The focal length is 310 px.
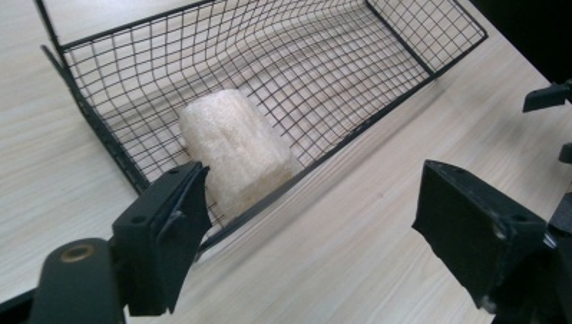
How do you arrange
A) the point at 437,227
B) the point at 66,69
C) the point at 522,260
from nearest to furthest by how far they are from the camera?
the point at 522,260 < the point at 437,227 < the point at 66,69

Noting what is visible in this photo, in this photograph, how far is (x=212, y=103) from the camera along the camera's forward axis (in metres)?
0.22

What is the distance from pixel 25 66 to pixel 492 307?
32.6cm

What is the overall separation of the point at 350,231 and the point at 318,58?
0.19m

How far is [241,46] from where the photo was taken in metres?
0.32

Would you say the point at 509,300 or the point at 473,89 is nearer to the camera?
the point at 509,300

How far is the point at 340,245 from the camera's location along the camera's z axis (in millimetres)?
268

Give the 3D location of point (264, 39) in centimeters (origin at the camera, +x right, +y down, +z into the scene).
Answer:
(-2.3, -13.1, 33.2)

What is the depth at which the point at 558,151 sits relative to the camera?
1.390ft

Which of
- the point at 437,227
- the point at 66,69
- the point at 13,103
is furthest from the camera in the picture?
the point at 13,103

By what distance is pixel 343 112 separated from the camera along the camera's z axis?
326mm

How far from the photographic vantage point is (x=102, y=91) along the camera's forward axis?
0.25 metres

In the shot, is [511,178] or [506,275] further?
[511,178]

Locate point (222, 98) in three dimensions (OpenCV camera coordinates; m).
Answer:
(-0.045, -0.045, 0.221)

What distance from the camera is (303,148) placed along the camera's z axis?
0.962 feet

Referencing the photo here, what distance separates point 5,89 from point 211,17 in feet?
0.61

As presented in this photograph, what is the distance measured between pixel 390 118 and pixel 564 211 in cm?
24.9

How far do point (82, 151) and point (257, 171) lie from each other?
0.14 metres

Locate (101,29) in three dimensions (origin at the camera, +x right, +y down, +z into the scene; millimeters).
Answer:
(-166, -119, 275)

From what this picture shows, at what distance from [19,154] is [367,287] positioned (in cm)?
28.5

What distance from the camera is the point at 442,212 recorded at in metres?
0.09

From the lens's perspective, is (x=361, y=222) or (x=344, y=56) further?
(x=344, y=56)

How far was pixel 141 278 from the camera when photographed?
6.6 cm
